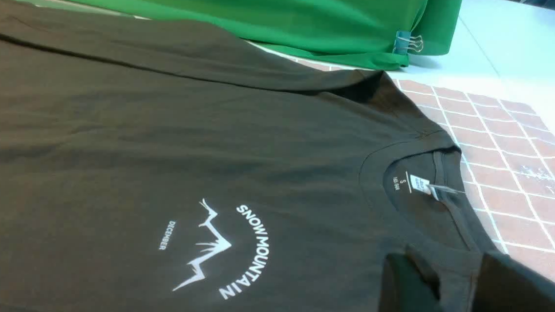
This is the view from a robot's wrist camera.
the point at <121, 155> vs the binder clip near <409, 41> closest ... point at <121, 155>
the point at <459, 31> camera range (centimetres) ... 93.6
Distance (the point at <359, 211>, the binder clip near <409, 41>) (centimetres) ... 39.9
